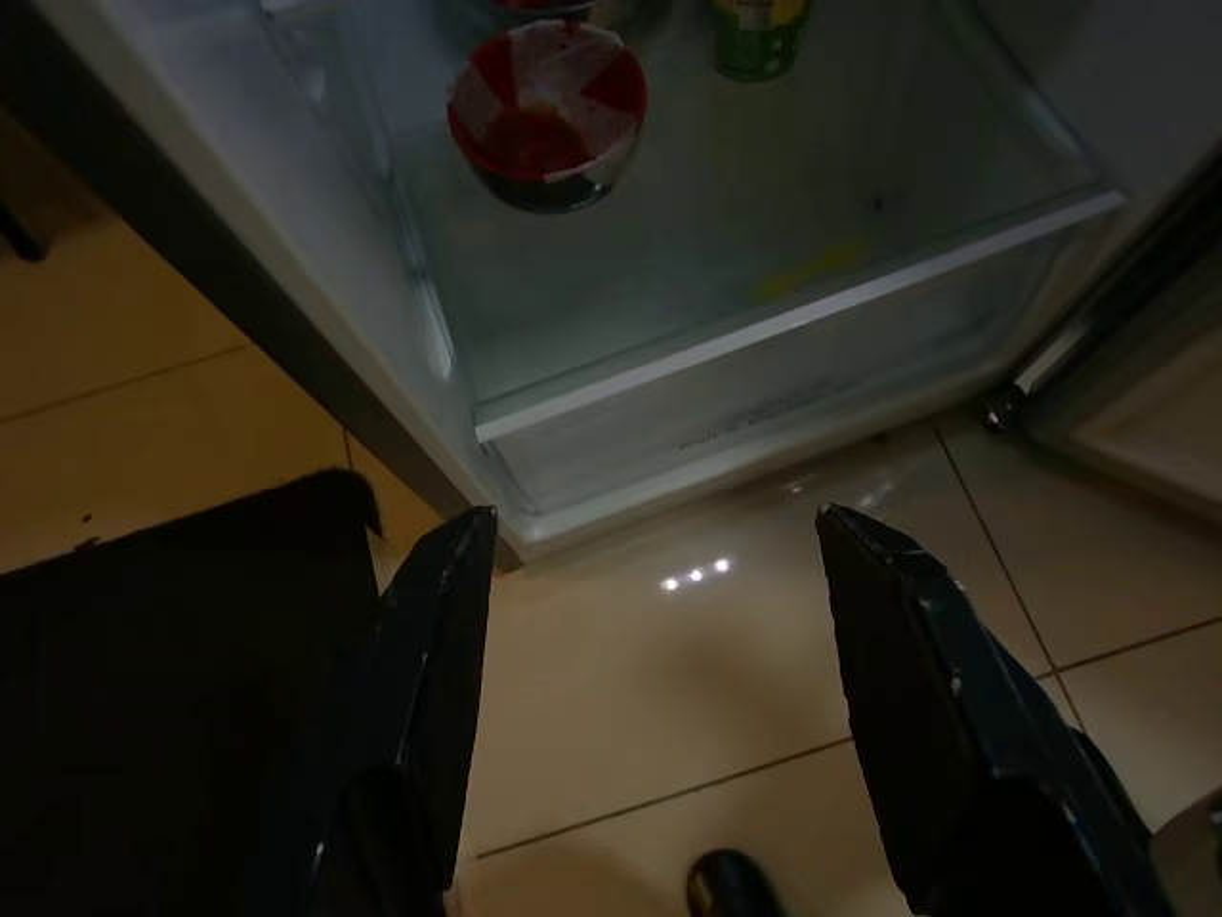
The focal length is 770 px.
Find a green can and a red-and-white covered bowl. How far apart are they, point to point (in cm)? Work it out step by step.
Green can: pixel (760, 33), depth ~ 49.5 cm
Red-and-white covered bowl: pixel (545, 113), depth ~ 51.0 cm
Difference across the image ~ 14.8 cm
Depth difference = 51.0 - 49.5 = 1.5 cm
Distance = sqrt(difference across the image**2 + depth difference**2) = sqrt(14.8**2 + 1.5**2) = 14.9 cm
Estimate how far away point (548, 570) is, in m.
0.757
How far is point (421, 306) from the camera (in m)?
0.498
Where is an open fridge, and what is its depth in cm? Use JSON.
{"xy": [764, 323], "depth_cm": 48.9}
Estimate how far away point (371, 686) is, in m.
0.073
